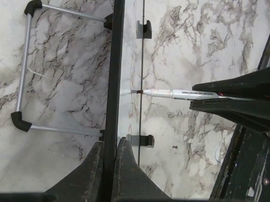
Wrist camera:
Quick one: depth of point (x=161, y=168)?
36.2 centimetres

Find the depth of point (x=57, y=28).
32.9 centimetres

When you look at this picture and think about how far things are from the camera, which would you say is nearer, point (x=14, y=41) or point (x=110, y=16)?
point (x=14, y=41)

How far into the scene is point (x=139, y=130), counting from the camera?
33.9 centimetres

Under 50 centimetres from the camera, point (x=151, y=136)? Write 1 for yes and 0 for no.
1

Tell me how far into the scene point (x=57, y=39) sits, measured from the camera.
32.5 centimetres

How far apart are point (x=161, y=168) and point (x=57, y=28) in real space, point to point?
22.9 centimetres

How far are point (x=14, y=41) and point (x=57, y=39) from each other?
5.1 centimetres

